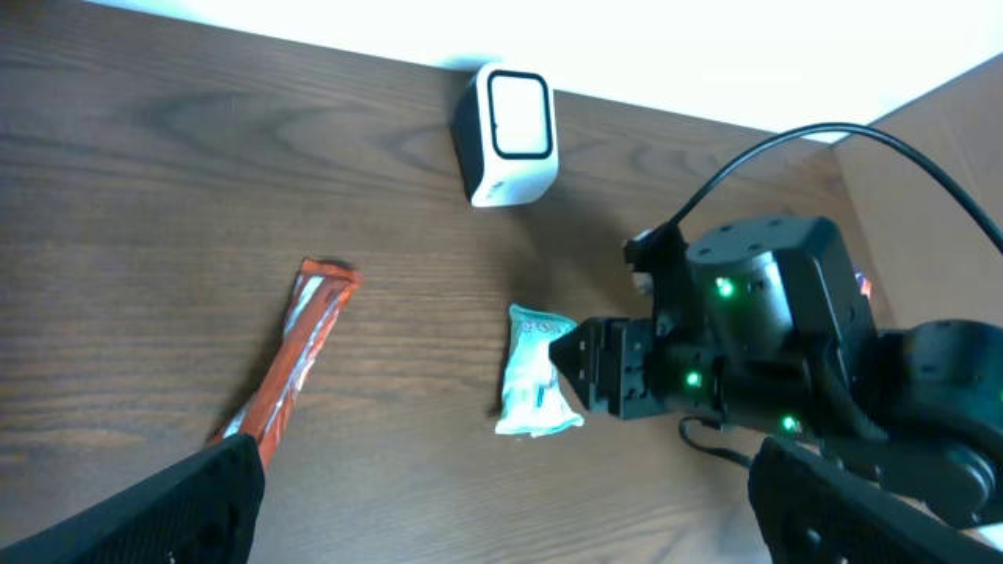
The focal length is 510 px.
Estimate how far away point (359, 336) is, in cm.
43.7
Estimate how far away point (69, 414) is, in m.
0.33
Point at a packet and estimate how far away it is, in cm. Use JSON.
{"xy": [538, 414], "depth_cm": 46.6}
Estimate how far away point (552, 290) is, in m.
0.55
